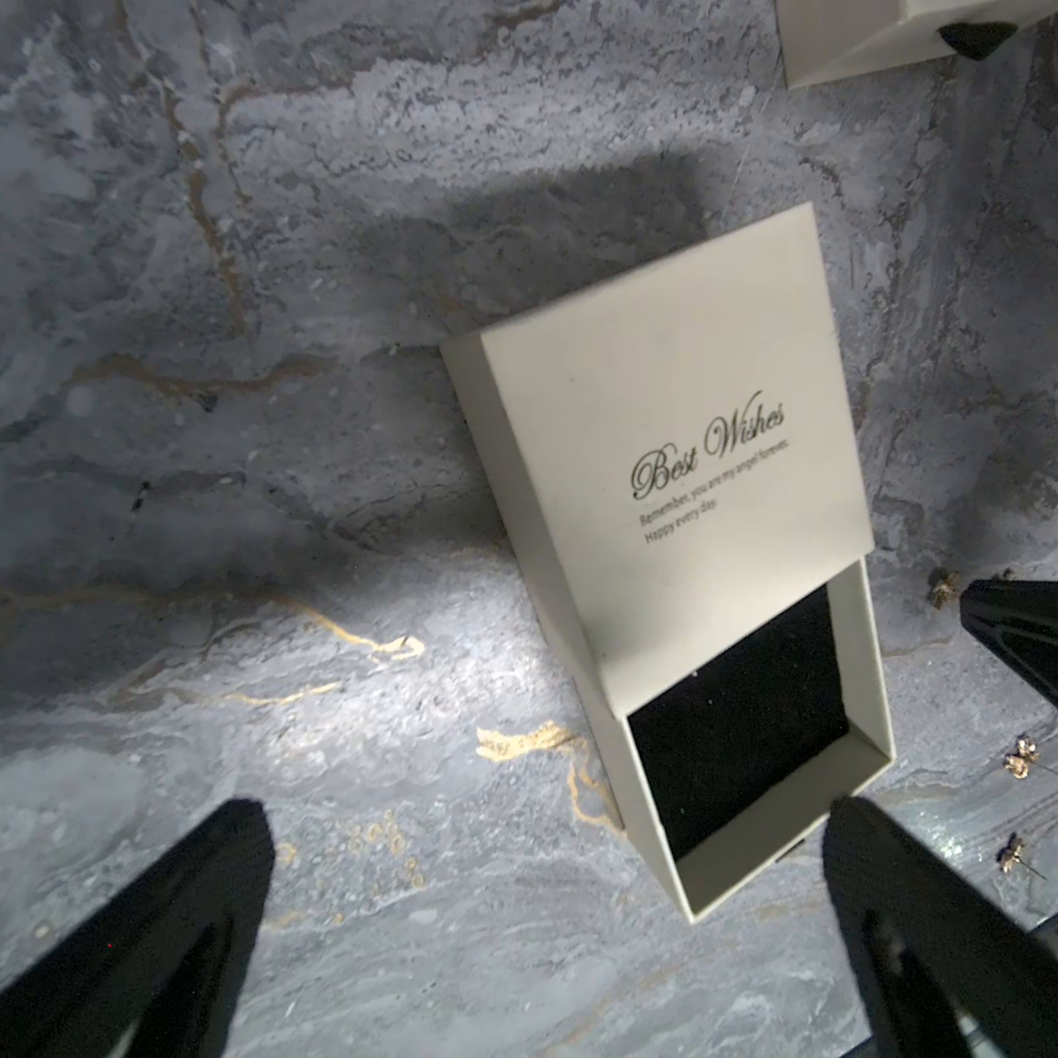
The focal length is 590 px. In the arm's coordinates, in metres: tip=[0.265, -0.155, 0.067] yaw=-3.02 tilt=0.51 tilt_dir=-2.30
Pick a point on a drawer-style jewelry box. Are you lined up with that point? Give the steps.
Drawer-style jewelry box: pixel (672, 458)
Where the gripper would land: (462, 681)
Gap right in the image ≈ 0.035 m
Gap up in the image ≈ 0.054 m
Image right, in the arm's axes = (cos(yaw), sin(yaw)) = (cos(-3.02), sin(-3.02)) = (-0.993, -0.121)
Image up, in the arm's axes = (-sin(yaw), cos(yaw)) = (0.121, -0.993)
Move = gap right × image right + gap up × image up = 0.035 × (-0.993, -0.121) + 0.054 × (0.121, -0.993) = (-0.028, -0.058) m
Target = tip + move = (0.265, -0.155) + (-0.028, -0.058) = (0.237, -0.213) m
Length of the move = √((-0.028)² + (-0.058)²) = 0.064 m
Lined up (within 0.02 m)? 0.064 ≥ 0.02, so no
